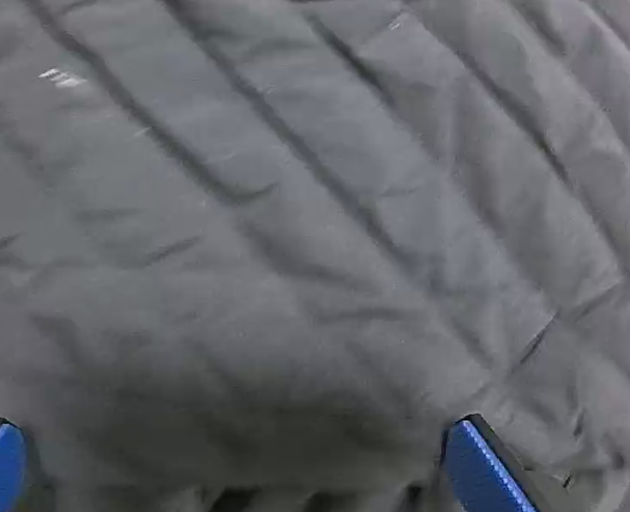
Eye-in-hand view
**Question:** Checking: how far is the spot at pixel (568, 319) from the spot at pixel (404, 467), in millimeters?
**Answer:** Around 68 millimetres.

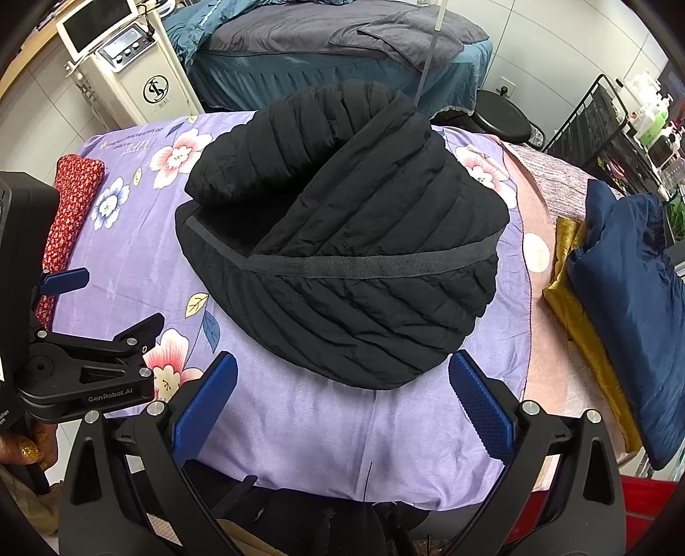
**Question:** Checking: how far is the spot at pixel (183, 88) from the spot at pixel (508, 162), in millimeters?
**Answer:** Around 1208 millimetres.

